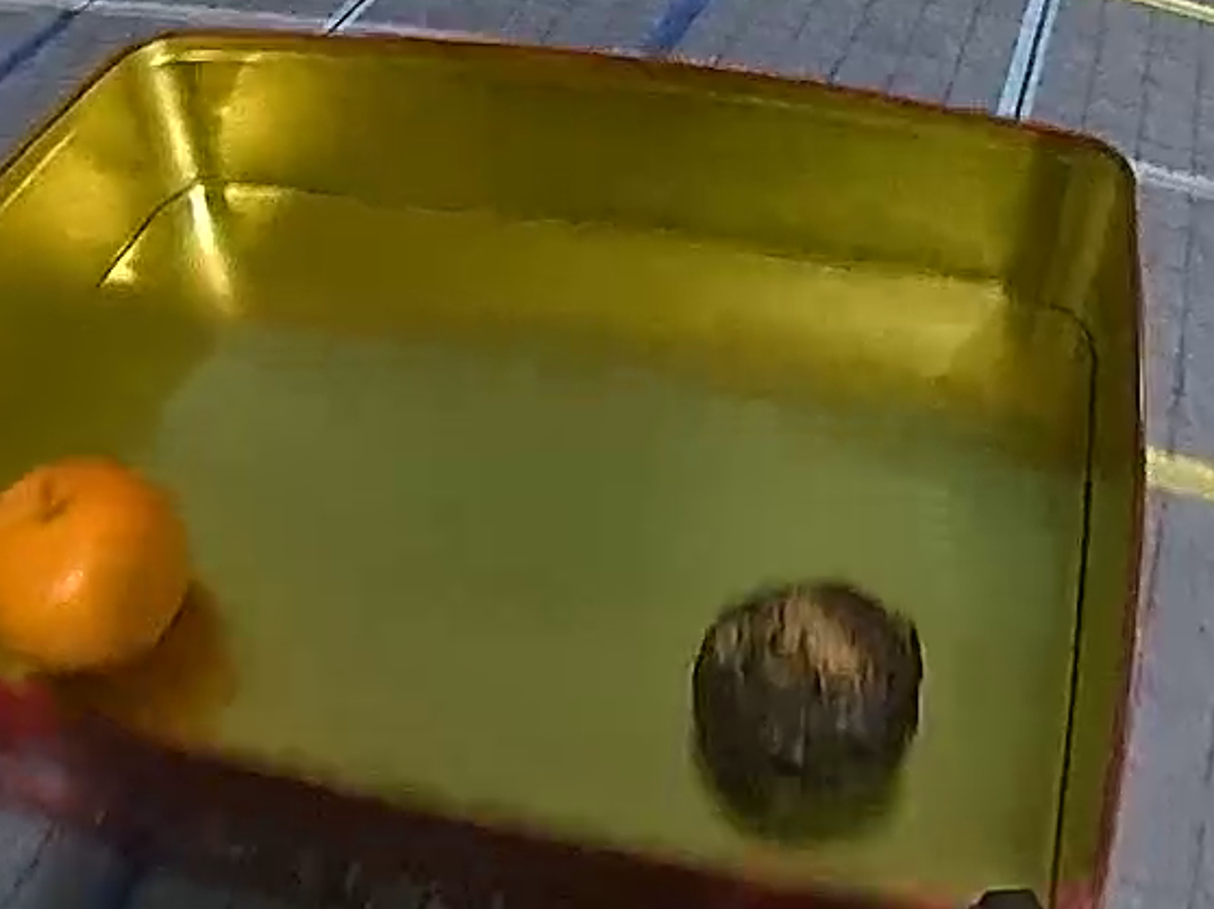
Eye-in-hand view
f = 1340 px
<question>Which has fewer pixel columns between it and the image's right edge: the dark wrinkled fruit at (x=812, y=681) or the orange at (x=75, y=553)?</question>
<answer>The dark wrinkled fruit</answer>
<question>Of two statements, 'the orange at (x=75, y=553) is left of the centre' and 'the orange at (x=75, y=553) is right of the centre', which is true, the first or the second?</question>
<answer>The first</answer>
